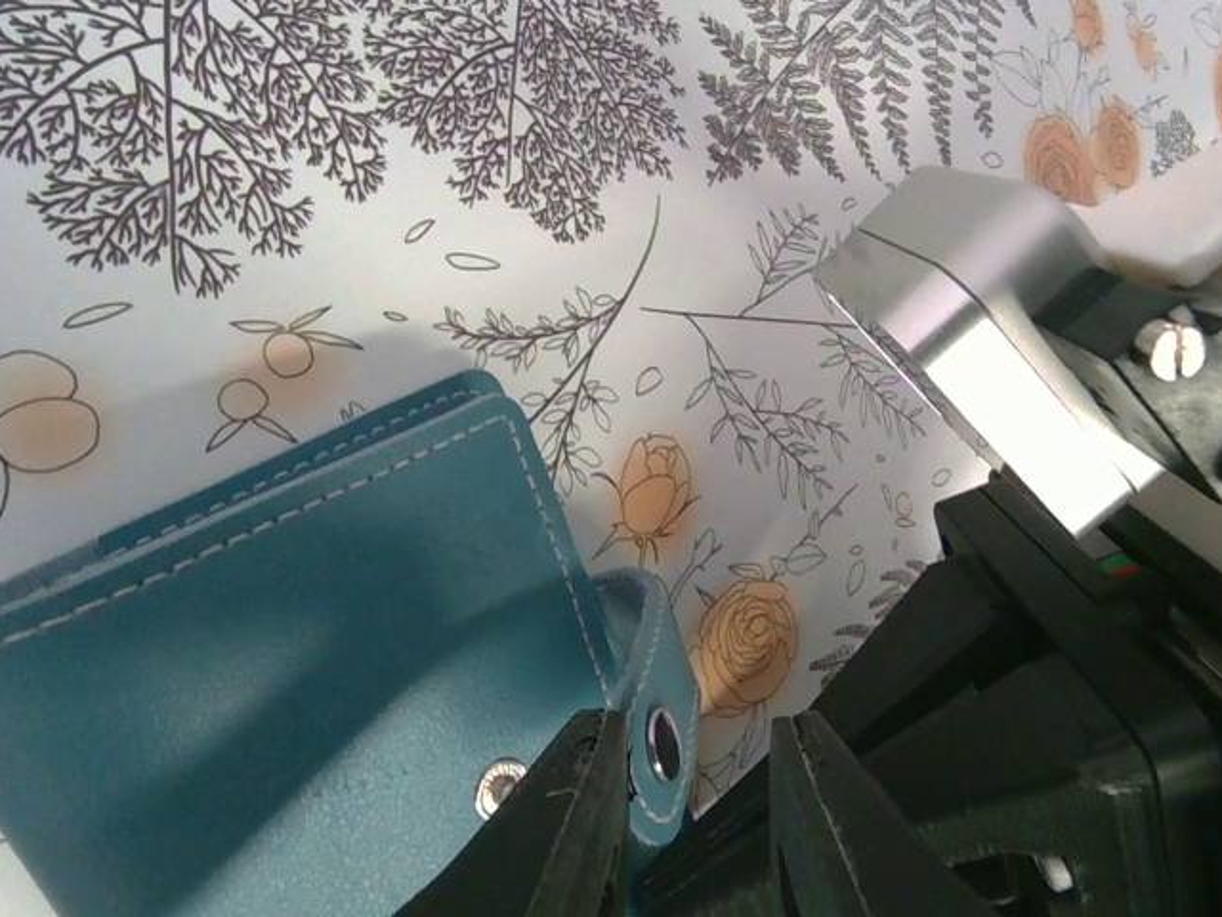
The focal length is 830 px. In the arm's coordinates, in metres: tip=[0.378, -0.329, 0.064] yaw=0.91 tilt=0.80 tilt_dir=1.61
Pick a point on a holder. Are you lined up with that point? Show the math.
Holder: at (258, 669)
Going straight down, the gripper lands at: (555, 696)
Offset right in the image ≈ -0.041 m
Offset up in the image ≈ 0.010 m
Image right, in the arm's axes = (cos(yaw), sin(yaw)) = (cos(0.91), sin(0.91)) = (0.614, 0.790)
Image up, in the arm's axes = (-sin(yaw), cos(yaw)) = (-0.790, 0.614)
Move = offset right · image right + offset up · image up = -0.041 · (0.614, 0.790) + 0.010 · (-0.790, 0.614) = (-0.033, -0.026) m
Goal = tip + move = (0.378, -0.329) + (-0.033, -0.026) = (0.345, -0.355) m
Distance to move = √((-0.033)² + (-0.026)²) = 0.042 m
Lined up (within 0.02 m)? 0.042 ≥ 0.02, so no
